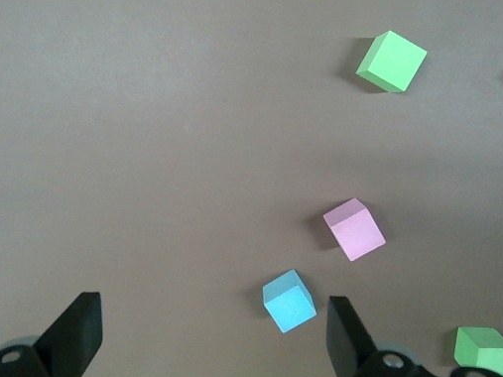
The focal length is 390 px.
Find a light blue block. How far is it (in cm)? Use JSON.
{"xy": [288, 299], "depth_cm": 58.8}
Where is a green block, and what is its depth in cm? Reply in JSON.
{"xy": [393, 59], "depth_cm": 52.2}
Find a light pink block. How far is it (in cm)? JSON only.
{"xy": [353, 227], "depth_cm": 56.5}
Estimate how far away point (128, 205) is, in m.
0.627
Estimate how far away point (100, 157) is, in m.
0.614
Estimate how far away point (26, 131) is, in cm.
60.9
